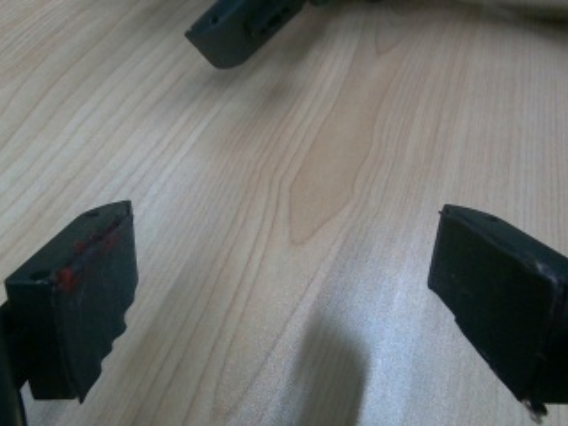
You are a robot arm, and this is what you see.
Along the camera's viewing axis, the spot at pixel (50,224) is 0.116 m out.
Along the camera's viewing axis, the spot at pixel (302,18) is 0.212 m out.
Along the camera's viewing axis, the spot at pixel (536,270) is 0.071 m out.
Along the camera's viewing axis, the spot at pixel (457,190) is 0.163 m out.
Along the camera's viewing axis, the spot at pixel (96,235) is 0.073 m out.
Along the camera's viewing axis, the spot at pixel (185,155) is 0.143 m out.
